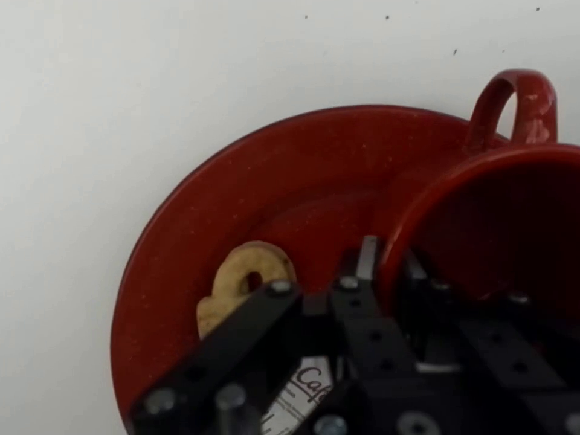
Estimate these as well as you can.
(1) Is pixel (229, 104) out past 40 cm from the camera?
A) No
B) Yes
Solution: A
